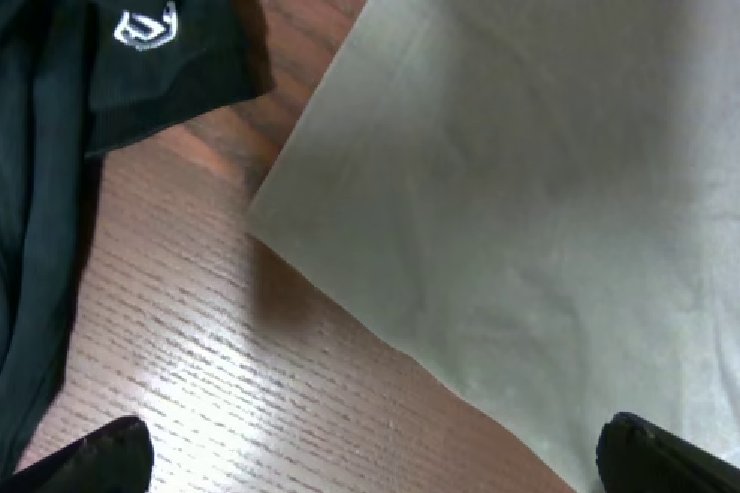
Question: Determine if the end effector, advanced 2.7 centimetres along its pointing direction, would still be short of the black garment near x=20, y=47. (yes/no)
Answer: Yes.

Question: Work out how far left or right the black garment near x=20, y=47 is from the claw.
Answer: Left 9.2 centimetres.

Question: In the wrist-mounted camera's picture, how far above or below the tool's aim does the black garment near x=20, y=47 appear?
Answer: Up 6.9 centimetres.

